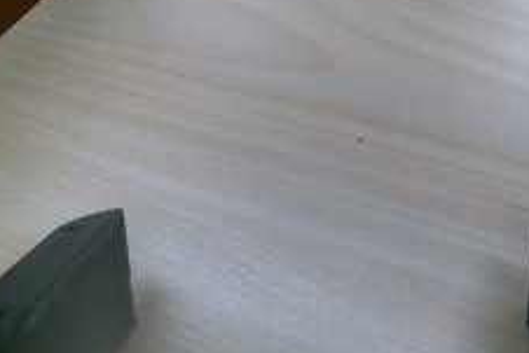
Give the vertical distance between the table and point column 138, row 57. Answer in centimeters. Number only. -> 0.0
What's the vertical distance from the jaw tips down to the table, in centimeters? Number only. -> 2.7
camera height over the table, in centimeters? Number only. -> 12.8
